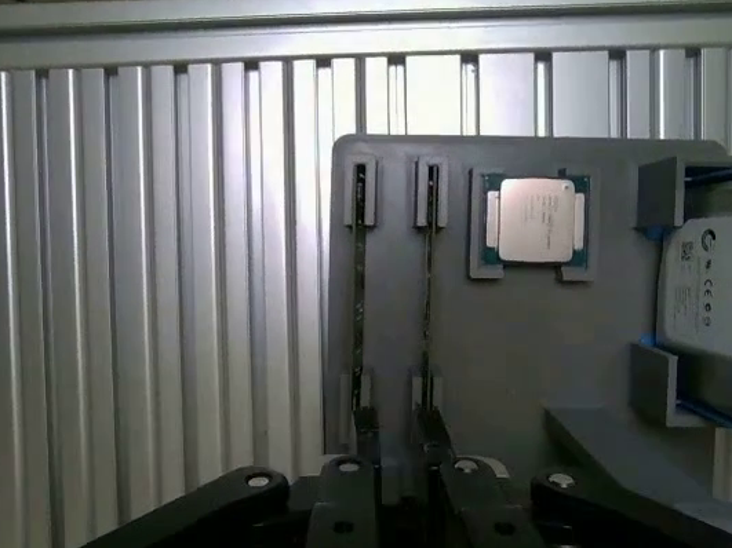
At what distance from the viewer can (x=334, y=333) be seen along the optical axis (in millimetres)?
294

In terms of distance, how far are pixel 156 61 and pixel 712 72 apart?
0.303 metres

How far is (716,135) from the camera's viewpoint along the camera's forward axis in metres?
0.292

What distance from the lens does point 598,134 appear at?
0.956 feet

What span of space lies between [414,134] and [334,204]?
5.8cm

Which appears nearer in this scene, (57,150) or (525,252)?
(525,252)

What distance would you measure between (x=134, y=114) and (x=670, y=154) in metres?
0.291

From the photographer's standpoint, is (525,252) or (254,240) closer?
(525,252)

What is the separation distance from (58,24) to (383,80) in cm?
18.5

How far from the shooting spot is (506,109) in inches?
11.50

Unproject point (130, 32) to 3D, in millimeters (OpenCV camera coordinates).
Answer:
(-133, -136, 296)

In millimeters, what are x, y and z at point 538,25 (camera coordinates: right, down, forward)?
(93, -134, 291)

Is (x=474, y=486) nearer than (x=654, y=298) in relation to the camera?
Yes

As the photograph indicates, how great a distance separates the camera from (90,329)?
30.3 cm

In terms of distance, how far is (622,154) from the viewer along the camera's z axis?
0.937 feet

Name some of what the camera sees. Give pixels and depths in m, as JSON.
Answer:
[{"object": "grey holder", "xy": [517, 366], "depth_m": 0.292}, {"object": "ram", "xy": [428, 299], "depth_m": 0.286}]

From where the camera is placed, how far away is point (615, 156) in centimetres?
28.6

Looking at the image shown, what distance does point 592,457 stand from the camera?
0.227 metres
